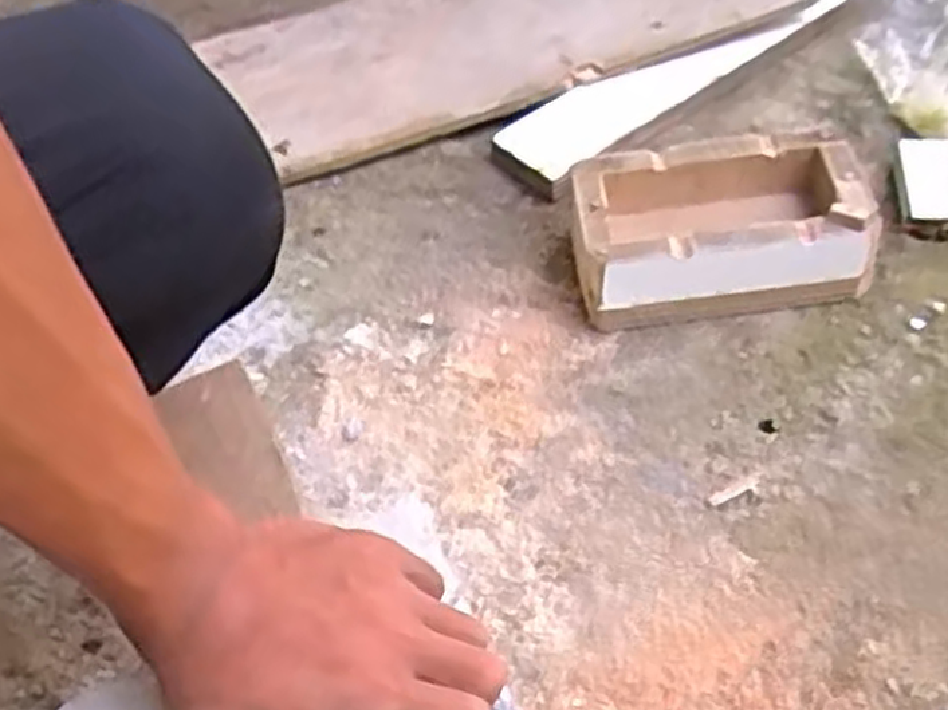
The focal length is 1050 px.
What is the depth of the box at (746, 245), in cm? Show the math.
Opposite edges: (572, 247), (878, 207)
Actual span: about 18.8 cm
Apparent span = sqrt((878 - 572)^2 + (247 - 207)^2) = 309 px
Distance from the camera = focal length * actual span / apparent span = 1050 * 18.8 / 309 = 63.9 cm
